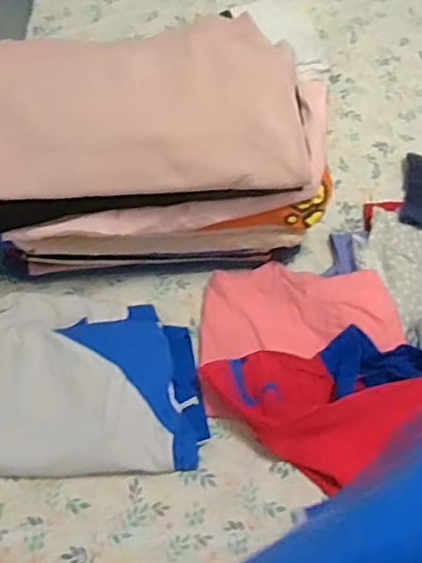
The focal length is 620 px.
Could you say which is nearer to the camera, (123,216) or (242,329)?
(123,216)

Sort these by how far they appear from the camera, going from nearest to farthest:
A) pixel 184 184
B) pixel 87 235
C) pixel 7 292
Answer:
pixel 184 184
pixel 87 235
pixel 7 292

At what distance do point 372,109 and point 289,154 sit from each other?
0.524 metres

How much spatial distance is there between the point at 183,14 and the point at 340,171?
0.531m

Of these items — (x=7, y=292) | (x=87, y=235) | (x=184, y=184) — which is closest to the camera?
(x=184, y=184)

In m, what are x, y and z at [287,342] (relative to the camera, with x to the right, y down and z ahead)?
(0.130, 0.103, 1.036)

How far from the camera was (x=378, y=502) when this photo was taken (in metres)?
0.419

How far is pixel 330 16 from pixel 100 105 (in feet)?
2.788

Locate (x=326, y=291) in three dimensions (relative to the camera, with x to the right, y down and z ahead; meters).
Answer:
(0.199, 0.017, 1.059)

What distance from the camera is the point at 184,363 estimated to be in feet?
3.378

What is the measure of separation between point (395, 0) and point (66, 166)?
103.1 cm

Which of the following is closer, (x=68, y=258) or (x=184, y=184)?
(x=184, y=184)

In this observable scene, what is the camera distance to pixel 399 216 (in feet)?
3.725

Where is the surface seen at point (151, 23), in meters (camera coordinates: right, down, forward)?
(-0.130, -0.568, 1.391)

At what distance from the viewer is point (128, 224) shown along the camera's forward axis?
952 millimetres

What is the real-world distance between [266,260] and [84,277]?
32.2 cm

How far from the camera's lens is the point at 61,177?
0.883 m

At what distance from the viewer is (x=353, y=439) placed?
0.909 metres

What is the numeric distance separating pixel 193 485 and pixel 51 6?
3.562 ft

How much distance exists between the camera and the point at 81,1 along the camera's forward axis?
143.0 cm

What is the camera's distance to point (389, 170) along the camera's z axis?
4.073 ft

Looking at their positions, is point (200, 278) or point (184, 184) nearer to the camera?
point (184, 184)

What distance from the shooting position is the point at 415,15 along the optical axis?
1466 millimetres
